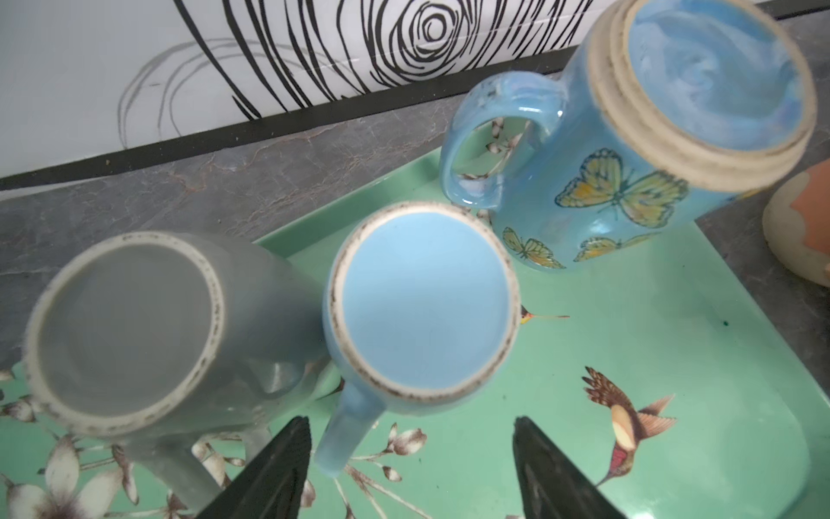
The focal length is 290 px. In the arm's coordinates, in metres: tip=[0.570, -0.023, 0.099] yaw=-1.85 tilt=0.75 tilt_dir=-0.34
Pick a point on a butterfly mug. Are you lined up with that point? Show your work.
Butterfly mug: pixel (630, 180)
Going straight down, the gripper lands at: (401, 395)
Error right in the picture: about 0.080 m
Error up in the picture: about 0.079 m
Picture right, in the arm's axes = (cos(yaw), sin(yaw)) = (cos(-1.85), sin(-1.85)) = (-0.276, -0.961)
Picture up, in the arm's axes = (-sin(yaw), cos(yaw)) = (0.961, -0.276)
Move = error right * picture right + error up * picture up = 0.080 * (-0.276, -0.961) + 0.079 * (0.961, -0.276) = (0.054, -0.099) m
Target = tip + move = (0.570, -0.023) + (0.054, -0.099) = (0.624, -0.122) m
Length of the move = sqrt(0.054^2 + (-0.099)^2) = 0.113 m
Lined up (within 0.02 m)? 0.113 >= 0.02, so no
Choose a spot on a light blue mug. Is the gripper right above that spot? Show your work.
Light blue mug: pixel (424, 305)
Going straight down, the gripper lands at: (401, 395)
Error right in the picture: about 0.004 m
Error up in the picture: about 0.036 m
Picture right, in the arm's axes = (cos(yaw), sin(yaw)) = (cos(-1.85), sin(-1.85)) = (-0.276, -0.961)
Picture up, in the arm's axes = (-sin(yaw), cos(yaw)) = (0.961, -0.276)
Move = error right * picture right + error up * picture up = 0.004 * (-0.276, -0.961) + 0.036 * (0.961, -0.276) = (0.033, -0.014) m
Target = tip + move = (0.570, -0.023) + (0.033, -0.014) = (0.603, -0.037) m
Length of the move = sqrt(0.033^2 + (-0.014)^2) = 0.036 m
Lined up (within 0.02 m)? 0.036 >= 0.02, so no
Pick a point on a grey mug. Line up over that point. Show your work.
Grey mug: pixel (126, 323)
Going straight down, the gripper lands at: (401, 395)
Error right in the picture: about -0.082 m
Error up in the picture: about 0.032 m
Picture right, in the arm's axes = (cos(yaw), sin(yaw)) = (cos(-1.85), sin(-1.85)) = (-0.276, -0.961)
Picture up, in the arm's axes = (-sin(yaw), cos(yaw)) = (0.961, -0.276)
Move = error right * picture right + error up * picture up = -0.082 * (-0.276, -0.961) + 0.032 * (0.961, -0.276) = (0.053, 0.070) m
Target = tip + move = (0.570, -0.023) + (0.053, 0.070) = (0.623, 0.047) m
Length of the move = sqrt(0.053^2 + 0.070^2) = 0.088 m
Lined up before the move (within 0.02 m)? 0.088 >= 0.02, so no
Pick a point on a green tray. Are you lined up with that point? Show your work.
Green tray: pixel (673, 336)
Going straight down, the gripper lands at: (401, 395)
Error right in the picture: about 0.185 m
Error up in the picture: about 0.032 m
Picture right, in the arm's axes = (cos(yaw), sin(yaw)) = (cos(-1.85), sin(-1.85)) = (-0.276, -0.961)
Picture up, in the arm's axes = (-sin(yaw), cos(yaw)) = (0.961, -0.276)
Move = error right * picture right + error up * picture up = 0.185 * (-0.276, -0.961) + 0.032 * (0.961, -0.276) = (-0.020, -0.187) m
Target = tip + move = (0.570, -0.023) + (-0.020, -0.187) = (0.550, -0.210) m
Length of the move = sqrt((-0.020)^2 + (-0.187)^2) = 0.188 m
Lined up (within 0.02 m)? 0.188 >= 0.02, so no
